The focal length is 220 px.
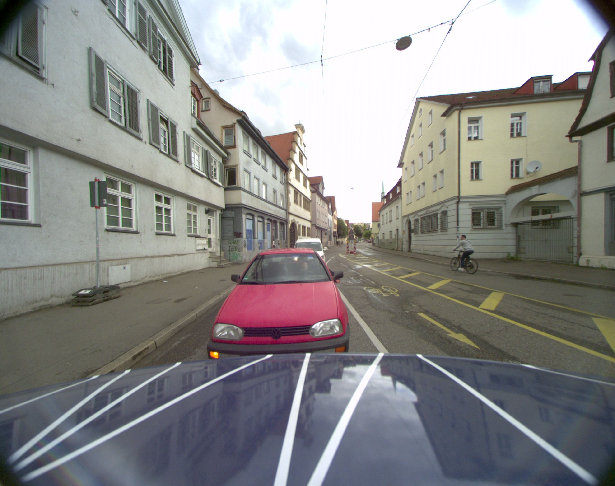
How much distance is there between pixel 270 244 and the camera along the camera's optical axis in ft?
64.7

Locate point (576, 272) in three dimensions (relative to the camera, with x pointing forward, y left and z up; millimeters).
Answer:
(9785, -12149, -1215)

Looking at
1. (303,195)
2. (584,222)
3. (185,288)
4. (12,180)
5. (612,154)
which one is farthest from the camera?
(303,195)

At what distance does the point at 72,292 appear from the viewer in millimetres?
5176

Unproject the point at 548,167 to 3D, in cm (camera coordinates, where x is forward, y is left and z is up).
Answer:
(1452, -1612, 520)

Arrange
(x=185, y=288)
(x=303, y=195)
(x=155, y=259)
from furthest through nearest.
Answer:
1. (x=303, y=195)
2. (x=155, y=259)
3. (x=185, y=288)

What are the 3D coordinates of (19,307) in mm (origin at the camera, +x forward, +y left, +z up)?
(4219, 5650, -1205)

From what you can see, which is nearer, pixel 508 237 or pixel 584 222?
pixel 584 222

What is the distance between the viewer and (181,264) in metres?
9.52

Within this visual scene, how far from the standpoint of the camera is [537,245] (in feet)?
48.9

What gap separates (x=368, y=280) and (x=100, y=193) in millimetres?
8776

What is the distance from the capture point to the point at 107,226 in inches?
250

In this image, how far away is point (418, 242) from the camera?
22.5m

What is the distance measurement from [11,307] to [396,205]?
107 feet

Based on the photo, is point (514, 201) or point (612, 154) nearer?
point (612, 154)

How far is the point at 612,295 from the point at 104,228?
1506 cm

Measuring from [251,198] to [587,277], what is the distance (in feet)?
57.1

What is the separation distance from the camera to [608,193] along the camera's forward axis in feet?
31.1

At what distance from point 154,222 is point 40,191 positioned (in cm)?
365

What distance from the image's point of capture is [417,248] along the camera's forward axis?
22657 mm

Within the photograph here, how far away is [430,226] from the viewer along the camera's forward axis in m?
20.2

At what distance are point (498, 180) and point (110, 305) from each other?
21347 millimetres

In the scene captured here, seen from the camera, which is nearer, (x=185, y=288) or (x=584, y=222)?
(x=185, y=288)
